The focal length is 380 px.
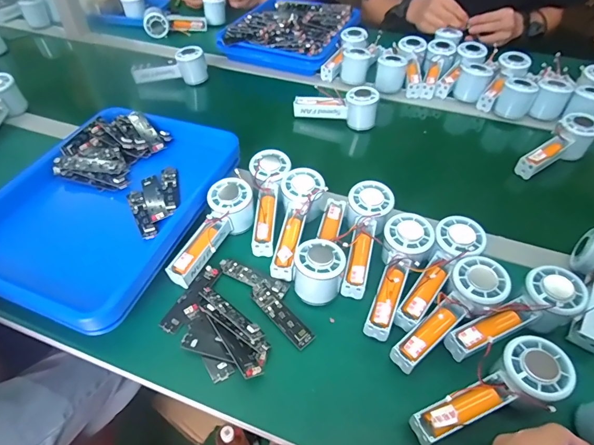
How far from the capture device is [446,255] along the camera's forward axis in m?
0.454

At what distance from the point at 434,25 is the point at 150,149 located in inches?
28.00

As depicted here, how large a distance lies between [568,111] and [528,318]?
0.471 m

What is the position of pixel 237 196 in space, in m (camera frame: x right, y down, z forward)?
(-0.079, -0.034, 0.496)

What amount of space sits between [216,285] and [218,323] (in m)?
0.060

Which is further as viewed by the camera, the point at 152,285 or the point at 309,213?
the point at 309,213

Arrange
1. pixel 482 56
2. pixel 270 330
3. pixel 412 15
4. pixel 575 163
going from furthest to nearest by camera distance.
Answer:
pixel 412 15, pixel 482 56, pixel 575 163, pixel 270 330

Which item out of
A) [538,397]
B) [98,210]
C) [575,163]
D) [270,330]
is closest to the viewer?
[538,397]

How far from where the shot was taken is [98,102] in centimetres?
108.3

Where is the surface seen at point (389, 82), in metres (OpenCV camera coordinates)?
(0.185, -0.280, 0.766)

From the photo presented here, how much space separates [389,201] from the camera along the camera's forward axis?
19.46 inches

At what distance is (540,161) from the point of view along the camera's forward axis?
60.8 centimetres

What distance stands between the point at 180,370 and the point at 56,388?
0.918 ft

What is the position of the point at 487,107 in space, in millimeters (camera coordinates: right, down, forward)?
(360, -218, 733)

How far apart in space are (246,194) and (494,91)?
53.4 cm

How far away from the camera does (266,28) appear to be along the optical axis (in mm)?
845

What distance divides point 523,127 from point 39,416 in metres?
0.939

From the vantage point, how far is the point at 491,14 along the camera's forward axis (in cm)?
84.9

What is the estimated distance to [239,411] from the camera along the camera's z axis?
14.80 inches

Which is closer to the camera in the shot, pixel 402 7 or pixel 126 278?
pixel 126 278

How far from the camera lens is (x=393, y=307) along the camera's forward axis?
0.424 metres

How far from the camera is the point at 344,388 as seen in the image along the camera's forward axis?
395 millimetres

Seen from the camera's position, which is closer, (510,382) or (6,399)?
(510,382)
